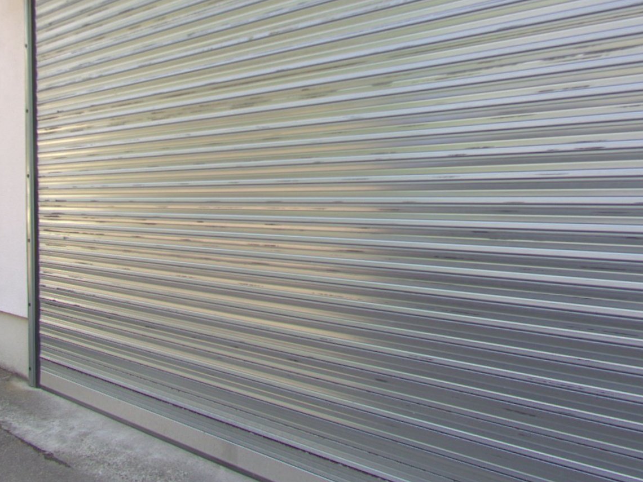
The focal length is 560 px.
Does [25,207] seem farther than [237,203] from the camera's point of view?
Yes

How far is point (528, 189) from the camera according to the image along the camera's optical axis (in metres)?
2.22

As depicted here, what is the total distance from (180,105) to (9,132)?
1.98 meters

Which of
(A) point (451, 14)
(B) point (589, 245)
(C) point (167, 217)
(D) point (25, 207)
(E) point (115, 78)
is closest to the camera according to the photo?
(B) point (589, 245)

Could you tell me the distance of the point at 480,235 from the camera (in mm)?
2311

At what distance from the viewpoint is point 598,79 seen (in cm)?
206

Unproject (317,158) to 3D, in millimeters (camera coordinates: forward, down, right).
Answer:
(2686, -381, -22)

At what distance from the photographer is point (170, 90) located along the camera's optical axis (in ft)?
10.3

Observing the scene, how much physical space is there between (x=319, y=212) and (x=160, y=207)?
1.14 meters

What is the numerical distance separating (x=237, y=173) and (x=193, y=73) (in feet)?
2.10

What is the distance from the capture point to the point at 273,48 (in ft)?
9.08

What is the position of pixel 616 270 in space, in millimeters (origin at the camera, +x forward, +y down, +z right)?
(2061, 88, 960)

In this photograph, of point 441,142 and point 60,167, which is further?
point 60,167

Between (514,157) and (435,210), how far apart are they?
0.35 meters

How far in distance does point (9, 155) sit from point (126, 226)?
5.13 ft

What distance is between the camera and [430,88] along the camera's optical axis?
93.1 inches

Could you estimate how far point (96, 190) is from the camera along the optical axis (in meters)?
3.63

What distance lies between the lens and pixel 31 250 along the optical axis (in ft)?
13.4

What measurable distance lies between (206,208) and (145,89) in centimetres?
86

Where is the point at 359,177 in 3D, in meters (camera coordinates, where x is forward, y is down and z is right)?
(2.57, -0.28, 0.16)

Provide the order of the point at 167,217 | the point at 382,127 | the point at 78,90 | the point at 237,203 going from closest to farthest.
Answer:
the point at 382,127
the point at 237,203
the point at 167,217
the point at 78,90

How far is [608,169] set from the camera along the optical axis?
2.09 meters
